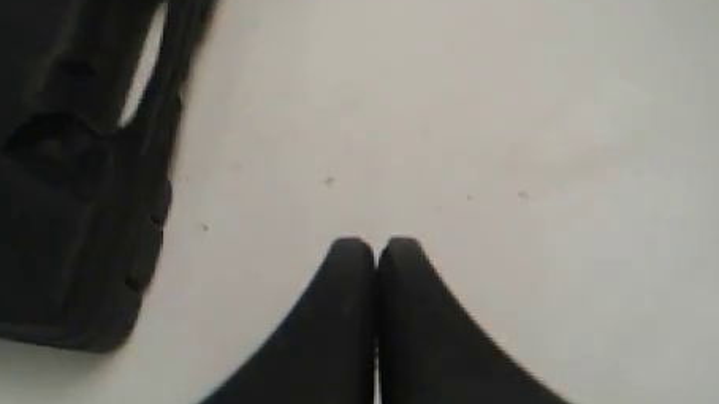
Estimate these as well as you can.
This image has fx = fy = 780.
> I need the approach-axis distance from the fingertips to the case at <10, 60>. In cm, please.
23.3 centimetres
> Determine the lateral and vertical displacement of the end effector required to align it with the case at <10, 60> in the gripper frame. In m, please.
0.154 metres left, 0.021 metres down
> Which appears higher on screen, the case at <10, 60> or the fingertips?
the case at <10, 60>
